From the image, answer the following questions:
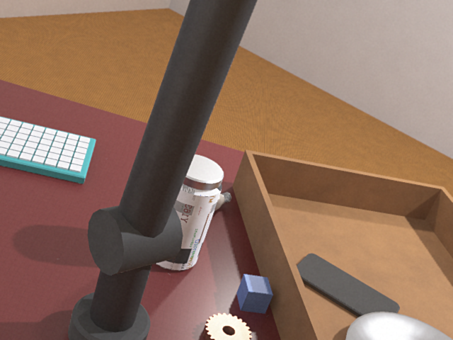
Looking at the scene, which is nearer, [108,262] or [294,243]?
[108,262]

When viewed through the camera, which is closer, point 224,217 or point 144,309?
point 144,309

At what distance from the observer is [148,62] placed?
3.95 metres

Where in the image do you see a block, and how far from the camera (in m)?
(254, 294), 0.819 m

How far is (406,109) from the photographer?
4180 millimetres

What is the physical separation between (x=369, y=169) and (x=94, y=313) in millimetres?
3019

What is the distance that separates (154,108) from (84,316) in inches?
10.49

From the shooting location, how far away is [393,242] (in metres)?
1.10

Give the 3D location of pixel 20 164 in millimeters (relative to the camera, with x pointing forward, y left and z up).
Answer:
(952, 310, 8)

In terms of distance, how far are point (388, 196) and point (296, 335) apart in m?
0.48

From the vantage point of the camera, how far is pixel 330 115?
4.10 meters

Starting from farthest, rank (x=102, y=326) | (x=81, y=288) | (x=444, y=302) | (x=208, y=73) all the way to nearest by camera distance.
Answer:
(x=444, y=302) > (x=81, y=288) > (x=102, y=326) > (x=208, y=73)

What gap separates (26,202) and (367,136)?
3.31m

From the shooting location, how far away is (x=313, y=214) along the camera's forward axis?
110.1 cm

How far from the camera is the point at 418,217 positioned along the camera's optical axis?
120.5cm

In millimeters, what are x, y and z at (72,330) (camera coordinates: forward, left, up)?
(688, 168, -175)

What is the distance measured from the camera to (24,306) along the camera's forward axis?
72.7 cm

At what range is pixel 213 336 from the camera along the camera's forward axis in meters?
0.76
